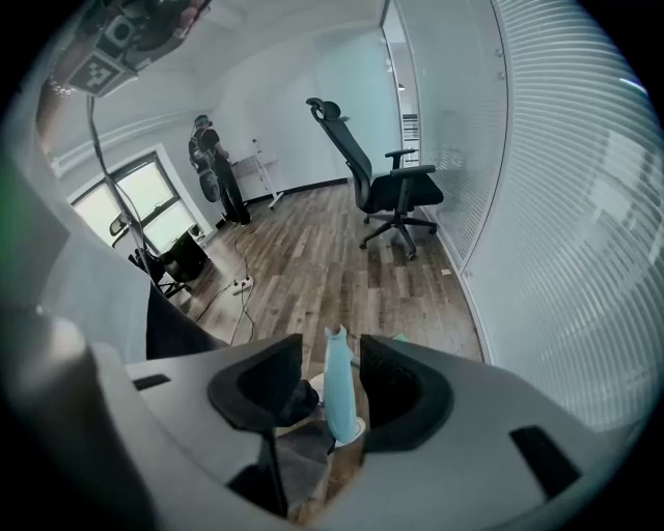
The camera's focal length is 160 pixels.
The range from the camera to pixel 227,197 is 2.25 meters.
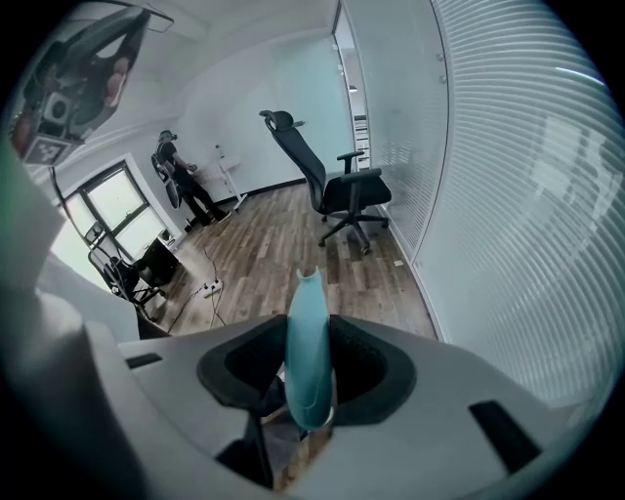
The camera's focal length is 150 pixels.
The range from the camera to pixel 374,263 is 1.09 meters.
